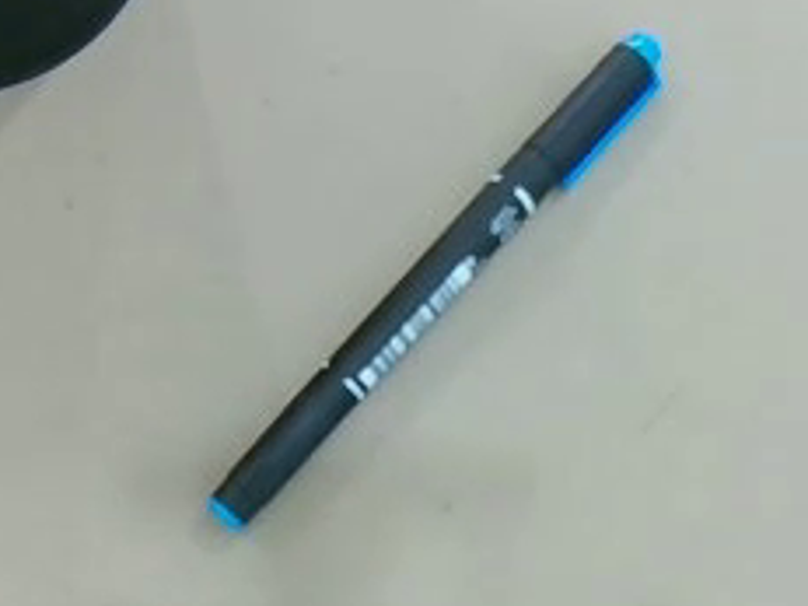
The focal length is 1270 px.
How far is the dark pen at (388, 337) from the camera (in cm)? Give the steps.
True size ≈ 13.1 cm
Endpoints: (221, 519), (658, 46)
Size in the image = √((658 - 221)² + (519 - 46)²) = 644 px
Depth = focal length · true size / size in the image = 1270 · 13.1 / 644 = 25.8 cm
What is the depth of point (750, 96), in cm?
26.7
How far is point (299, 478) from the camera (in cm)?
24.6
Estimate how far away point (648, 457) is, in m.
0.256
